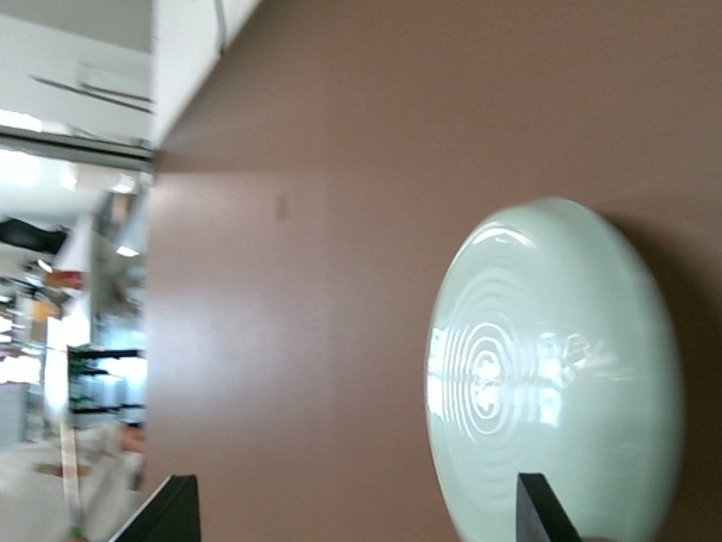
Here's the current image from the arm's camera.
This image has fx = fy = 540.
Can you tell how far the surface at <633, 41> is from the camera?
24.5 cm
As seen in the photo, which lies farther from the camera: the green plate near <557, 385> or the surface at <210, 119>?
the surface at <210, 119>
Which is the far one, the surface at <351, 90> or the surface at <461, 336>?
the surface at <351, 90>
